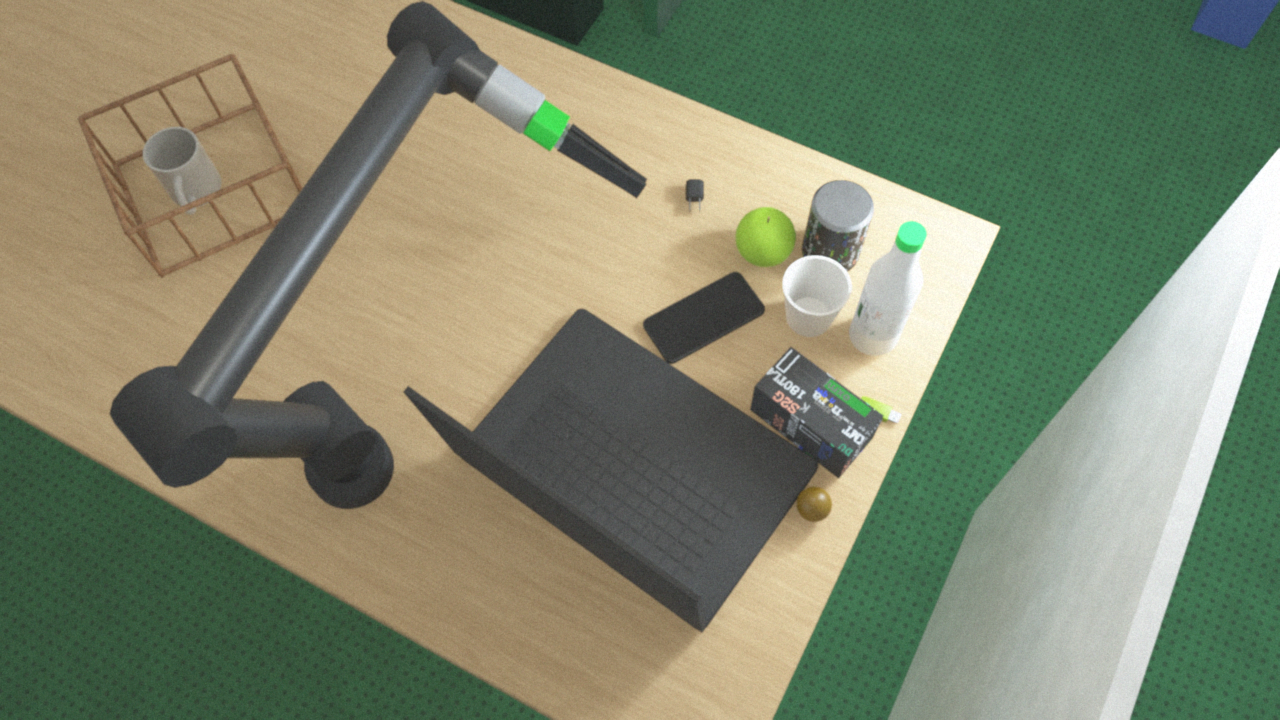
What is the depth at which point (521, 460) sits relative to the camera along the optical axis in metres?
1.271

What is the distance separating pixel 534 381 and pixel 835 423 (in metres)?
0.359

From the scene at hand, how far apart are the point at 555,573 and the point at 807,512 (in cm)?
28.9

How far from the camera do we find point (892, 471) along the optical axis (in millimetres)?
2231

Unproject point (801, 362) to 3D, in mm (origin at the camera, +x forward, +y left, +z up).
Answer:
(1255, -185, -3)

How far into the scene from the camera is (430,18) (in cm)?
125.0

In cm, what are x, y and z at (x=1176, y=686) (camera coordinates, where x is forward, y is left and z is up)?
(204.0, -99.7, -60.7)

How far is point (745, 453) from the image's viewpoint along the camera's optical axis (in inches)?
50.05

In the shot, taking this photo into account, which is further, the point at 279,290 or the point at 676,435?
the point at 676,435

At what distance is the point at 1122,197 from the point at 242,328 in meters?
2.125

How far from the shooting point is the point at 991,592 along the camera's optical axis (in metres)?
1.567

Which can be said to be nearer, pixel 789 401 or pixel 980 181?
pixel 789 401

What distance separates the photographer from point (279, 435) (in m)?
1.063

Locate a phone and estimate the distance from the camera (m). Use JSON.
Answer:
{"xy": [703, 317], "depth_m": 1.353}

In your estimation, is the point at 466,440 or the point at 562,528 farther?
the point at 562,528

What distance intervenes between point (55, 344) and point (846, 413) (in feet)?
3.175

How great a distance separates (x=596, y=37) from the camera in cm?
273.7

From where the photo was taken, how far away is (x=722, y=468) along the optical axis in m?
1.264

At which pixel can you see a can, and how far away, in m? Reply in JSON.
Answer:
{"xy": [838, 222], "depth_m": 1.290}
